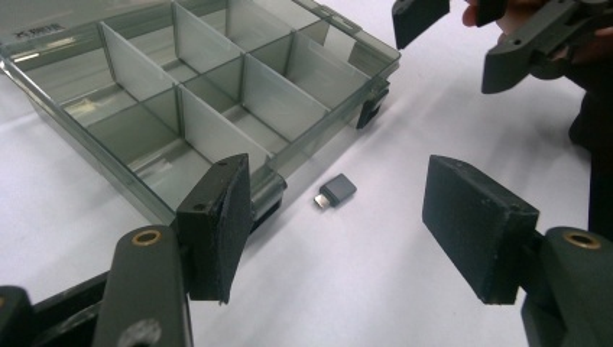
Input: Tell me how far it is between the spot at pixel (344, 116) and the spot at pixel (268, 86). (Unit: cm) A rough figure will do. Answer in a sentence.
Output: A string stretched from the spot at pixel (344, 116) to the spot at pixel (268, 86) would measure 5cm.
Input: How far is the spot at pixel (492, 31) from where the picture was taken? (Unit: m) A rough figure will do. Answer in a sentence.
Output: The range from the camera to the spot at pixel (492, 31) is 0.41m.
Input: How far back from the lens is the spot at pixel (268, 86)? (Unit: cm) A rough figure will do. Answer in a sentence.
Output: The distance from the camera to the spot at pixel (268, 86) is 19cm.
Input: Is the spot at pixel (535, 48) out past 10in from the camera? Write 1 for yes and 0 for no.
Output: 0
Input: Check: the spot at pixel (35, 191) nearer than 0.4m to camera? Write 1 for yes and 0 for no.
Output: 1
